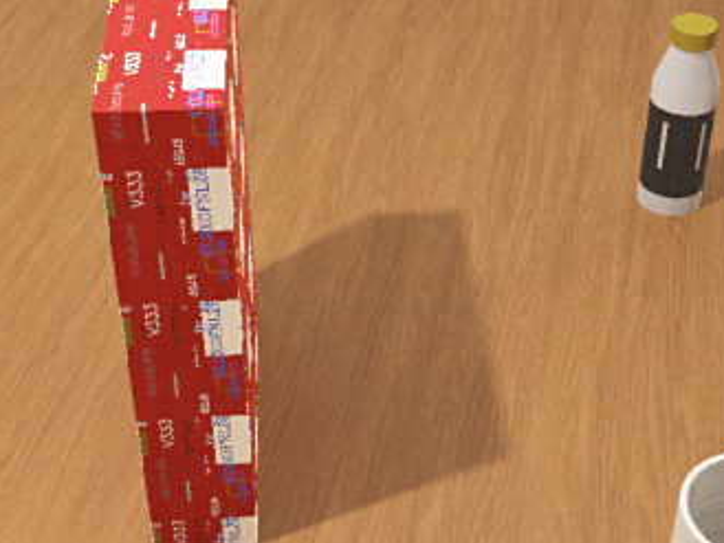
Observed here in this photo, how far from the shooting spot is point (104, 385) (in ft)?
2.78

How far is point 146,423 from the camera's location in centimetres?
68.9

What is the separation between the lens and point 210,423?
69.1cm

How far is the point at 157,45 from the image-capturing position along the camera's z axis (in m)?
0.62

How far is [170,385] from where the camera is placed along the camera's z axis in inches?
26.56

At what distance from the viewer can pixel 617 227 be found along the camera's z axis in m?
0.97

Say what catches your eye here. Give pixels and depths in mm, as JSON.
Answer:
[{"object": "bottle", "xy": [681, 119], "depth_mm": 936}]

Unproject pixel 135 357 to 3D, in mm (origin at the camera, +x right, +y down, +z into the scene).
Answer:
(-106, 40, 662)

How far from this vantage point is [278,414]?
82.7 centimetres

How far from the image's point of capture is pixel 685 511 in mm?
662

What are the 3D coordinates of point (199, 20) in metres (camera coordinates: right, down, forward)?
(-0.074, -0.114, 0.642)
